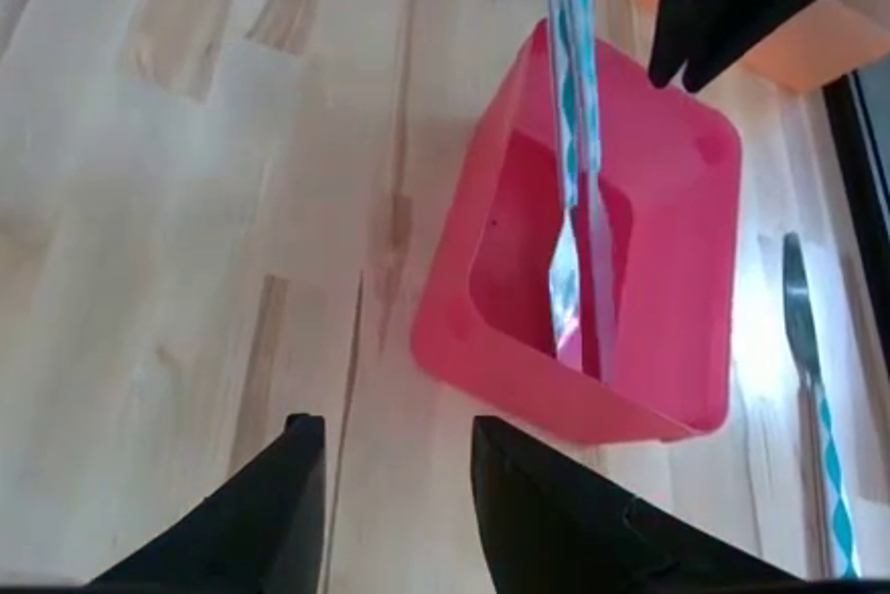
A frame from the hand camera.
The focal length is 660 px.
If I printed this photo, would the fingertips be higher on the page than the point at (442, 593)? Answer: Yes.
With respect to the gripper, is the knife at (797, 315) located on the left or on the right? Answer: Right.
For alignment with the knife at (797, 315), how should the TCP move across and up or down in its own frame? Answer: 26.7 cm right, 7.4 cm down.
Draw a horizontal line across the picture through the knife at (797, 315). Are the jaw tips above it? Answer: No.
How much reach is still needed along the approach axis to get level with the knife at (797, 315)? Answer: Approximately 29.0 cm.
